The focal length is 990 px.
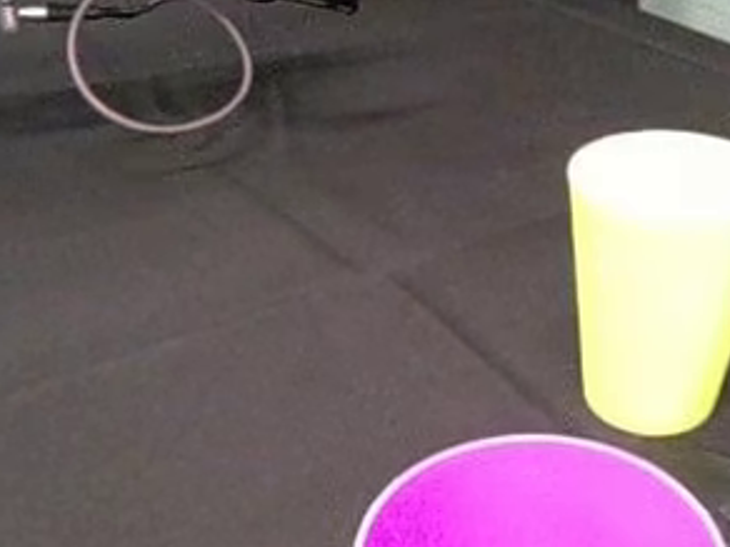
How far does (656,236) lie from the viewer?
0.262m

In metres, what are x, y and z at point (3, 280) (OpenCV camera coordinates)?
(-0.143, 0.004, 0.417)

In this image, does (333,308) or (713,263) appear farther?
(333,308)

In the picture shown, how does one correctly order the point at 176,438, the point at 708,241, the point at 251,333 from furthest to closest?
the point at 251,333, the point at 176,438, the point at 708,241

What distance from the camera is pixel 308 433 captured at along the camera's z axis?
0.319m

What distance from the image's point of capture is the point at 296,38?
26.69 inches

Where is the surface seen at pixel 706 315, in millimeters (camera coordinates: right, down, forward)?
(99, 12, 277)

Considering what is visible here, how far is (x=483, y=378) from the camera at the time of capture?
13.32 inches

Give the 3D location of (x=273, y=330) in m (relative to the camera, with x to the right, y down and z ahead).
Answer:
(-0.033, 0.022, 0.372)

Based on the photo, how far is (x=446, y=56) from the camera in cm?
63.9

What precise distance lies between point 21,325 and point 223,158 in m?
0.160

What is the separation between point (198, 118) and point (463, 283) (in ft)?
0.743

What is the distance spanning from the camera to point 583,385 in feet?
1.064

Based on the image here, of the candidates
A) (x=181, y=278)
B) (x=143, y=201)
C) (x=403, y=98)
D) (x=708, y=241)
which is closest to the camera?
(x=708, y=241)

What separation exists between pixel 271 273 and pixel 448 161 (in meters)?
0.133

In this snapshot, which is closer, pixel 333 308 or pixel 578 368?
pixel 578 368

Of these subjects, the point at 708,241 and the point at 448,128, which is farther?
the point at 448,128

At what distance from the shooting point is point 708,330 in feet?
0.925

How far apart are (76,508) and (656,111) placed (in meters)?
0.387

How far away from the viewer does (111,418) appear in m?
0.332

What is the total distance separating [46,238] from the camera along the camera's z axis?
1.462 feet

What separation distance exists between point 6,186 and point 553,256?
26.4 centimetres

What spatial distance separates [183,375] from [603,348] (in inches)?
5.76
